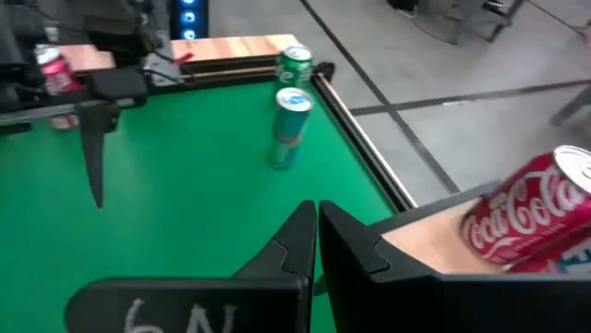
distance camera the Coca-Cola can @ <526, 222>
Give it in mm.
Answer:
It's roughly 254 millimetres from the lens.
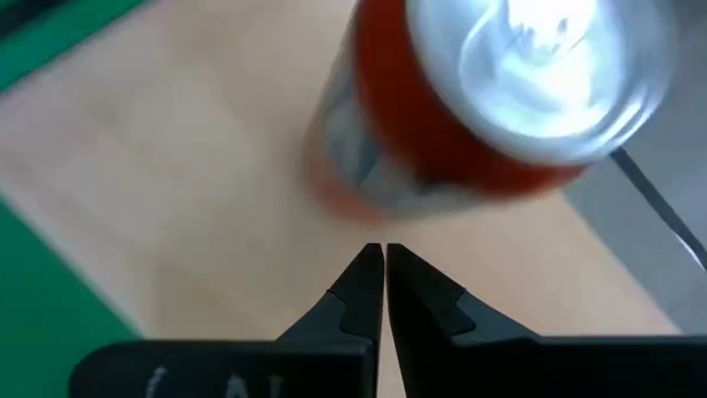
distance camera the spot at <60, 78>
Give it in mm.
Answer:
It's roughly 157 millimetres from the lens.
